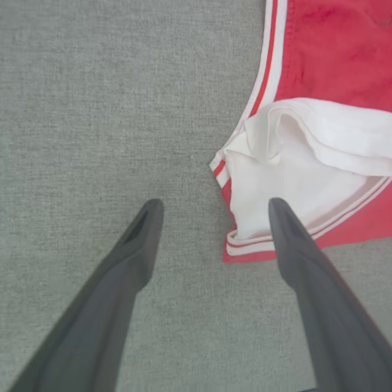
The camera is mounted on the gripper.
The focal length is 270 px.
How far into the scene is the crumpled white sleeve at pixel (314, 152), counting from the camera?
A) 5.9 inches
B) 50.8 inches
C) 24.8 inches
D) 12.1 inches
A

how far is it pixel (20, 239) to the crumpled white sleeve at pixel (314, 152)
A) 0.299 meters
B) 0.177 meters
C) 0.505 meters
B

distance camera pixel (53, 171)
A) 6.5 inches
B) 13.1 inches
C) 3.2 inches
A

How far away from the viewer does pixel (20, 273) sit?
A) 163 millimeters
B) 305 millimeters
A

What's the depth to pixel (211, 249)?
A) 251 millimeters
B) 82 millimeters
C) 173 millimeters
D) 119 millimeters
C

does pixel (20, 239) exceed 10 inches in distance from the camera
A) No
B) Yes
A

